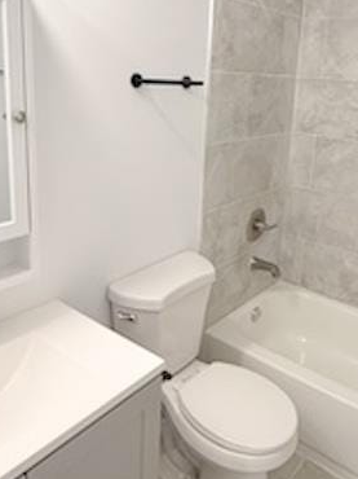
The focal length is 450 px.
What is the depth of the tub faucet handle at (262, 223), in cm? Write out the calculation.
Edge pixels: (249, 240), (276, 223)
Physical size ≈ 16.3 cm
Apparent size = √((276 - 249)² + (240 - 223)²) = 32 px
Depth = focal length · physical size / apparent size = 450 · 16.3 / 32 = 229.2 cm
